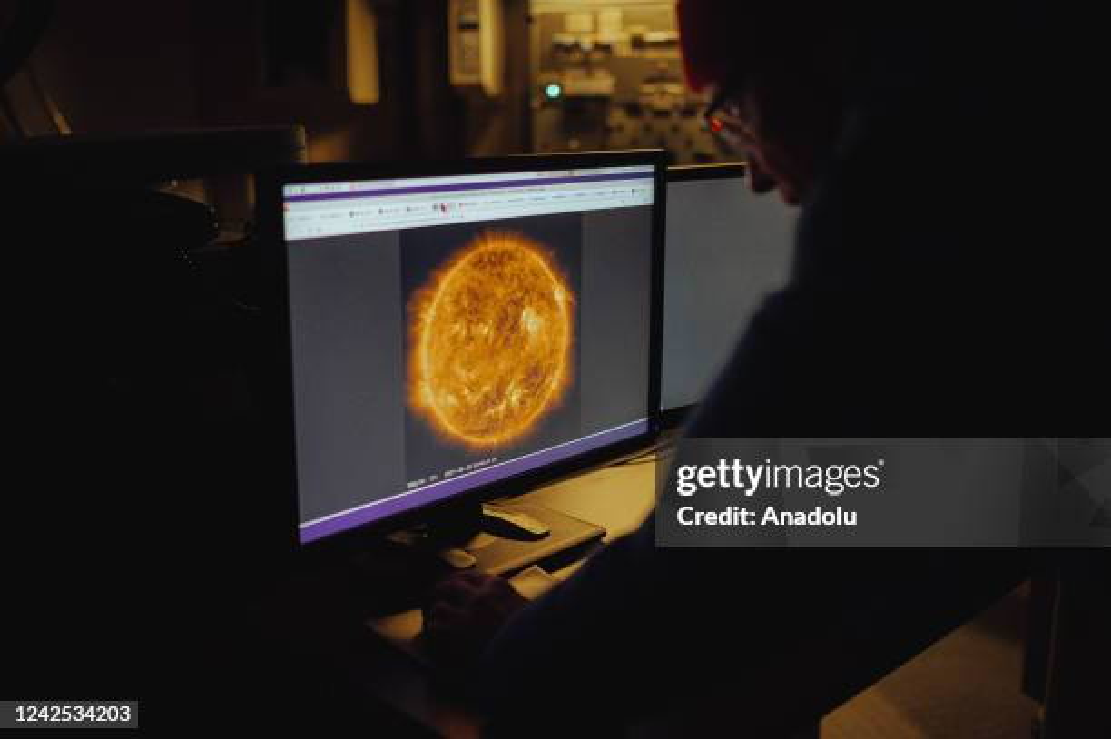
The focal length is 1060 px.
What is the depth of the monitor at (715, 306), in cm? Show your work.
Edges: (685, 166), (679, 424)
Physical size ~ 35.1 cm
Size in pixels = sqrt((685 - 679)**2 + (424 - 166)**2) = 258 px
Depth = focal length * physical size / size in pixels = 1060 * 35.1 / 258 = 144.2 cm
